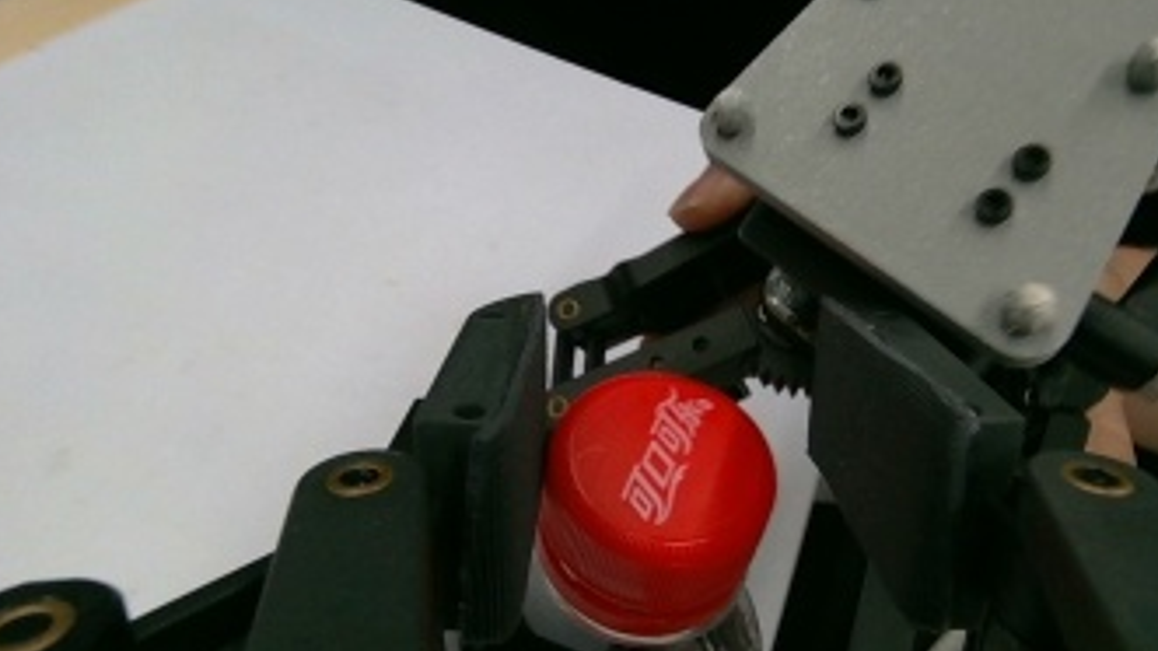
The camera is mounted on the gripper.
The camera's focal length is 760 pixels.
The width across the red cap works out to 3 centimeters.
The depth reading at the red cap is 9 centimeters.
